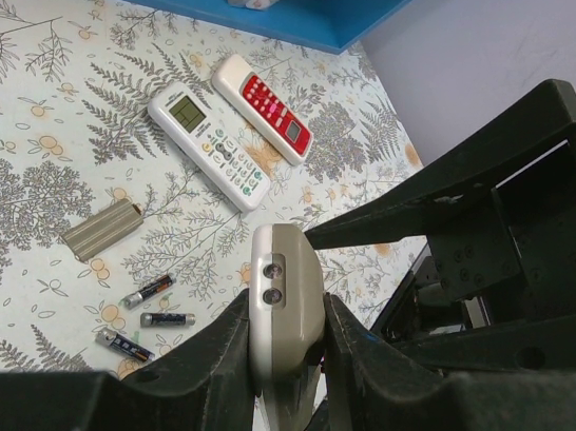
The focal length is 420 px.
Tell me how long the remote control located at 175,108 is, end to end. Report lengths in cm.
12.9 centimetres

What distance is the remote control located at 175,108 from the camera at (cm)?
36.1 centimetres

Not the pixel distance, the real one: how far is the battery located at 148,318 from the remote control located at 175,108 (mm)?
184 millimetres

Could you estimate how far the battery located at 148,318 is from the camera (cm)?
30.8 centimetres

